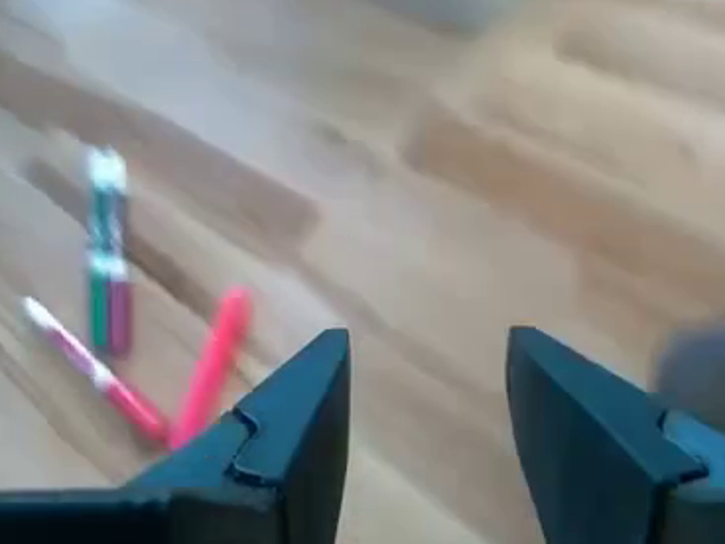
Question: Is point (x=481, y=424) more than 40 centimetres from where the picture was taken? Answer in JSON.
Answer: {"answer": false}

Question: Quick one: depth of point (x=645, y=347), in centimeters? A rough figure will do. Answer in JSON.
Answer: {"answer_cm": 28}

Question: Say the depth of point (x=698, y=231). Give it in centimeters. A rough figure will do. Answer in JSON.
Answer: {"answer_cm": 28}

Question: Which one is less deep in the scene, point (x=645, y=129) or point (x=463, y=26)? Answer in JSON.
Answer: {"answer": "point (x=645, y=129)"}

